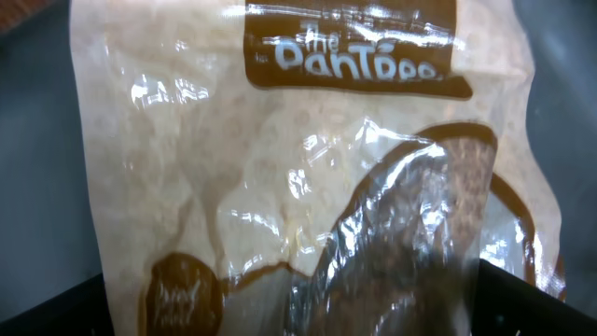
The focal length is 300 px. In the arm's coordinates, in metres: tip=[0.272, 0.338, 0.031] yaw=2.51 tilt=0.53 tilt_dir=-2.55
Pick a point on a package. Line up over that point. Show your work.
Package: pixel (297, 121)
Spot straight below the gripper: (296, 276)
Error right in the picture ~ -0.002 m
Error up in the picture ~ 0.047 m
Picture right, in the arm's axes = (cos(yaw), sin(yaw)) = (cos(2.51), sin(2.51)) = (-0.807, 0.590)
Picture up, in the arm's axes = (-sin(yaw), cos(yaw)) = (-0.590, -0.807)
Move = error right * picture right + error up * picture up = -0.002 * (-0.807, 0.590) + 0.047 * (-0.590, -0.807) = (-0.026, -0.039) m
Goal = tip + move = (0.272, 0.338) + (-0.026, -0.039) = (0.246, 0.299) m
Length of the move = sqrt((-0.026)**2 + (-0.039)**2) = 0.047 m
Lined up already (within 0.02 m)? 0.047 >= 0.02, so no
